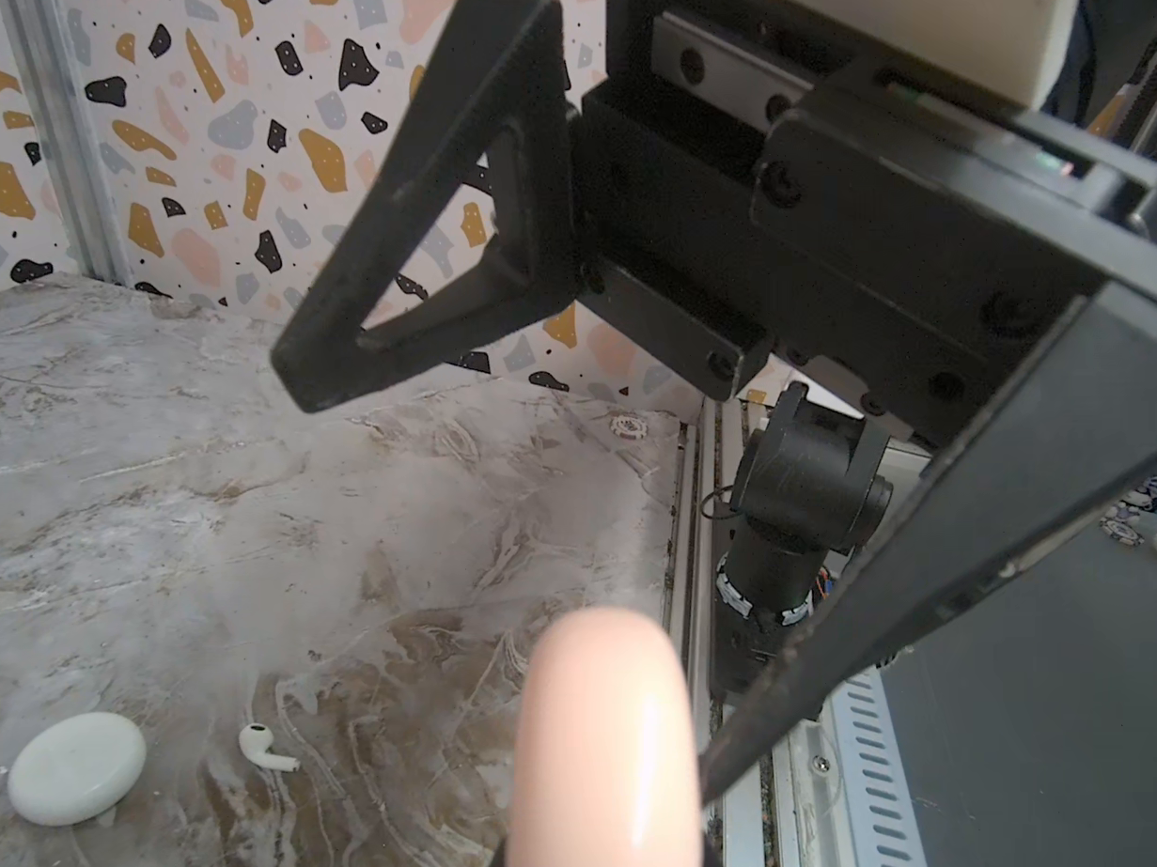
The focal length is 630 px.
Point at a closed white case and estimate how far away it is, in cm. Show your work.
Position in the image: (77, 766)
Edges: (56, 723), (95, 815)
Size in pixels = sqrt((95 - 56)^2 + (815 - 723)^2) = 100 px
True size: about 4.8 cm
Depth = focal length * true size / size in pixels = 630 * 4.8 / 100 = 30.2 cm
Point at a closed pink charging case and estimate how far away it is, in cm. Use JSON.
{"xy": [599, 799], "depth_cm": 6.5}
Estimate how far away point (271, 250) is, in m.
0.738
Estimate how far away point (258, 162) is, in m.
0.690
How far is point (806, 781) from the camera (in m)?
0.364
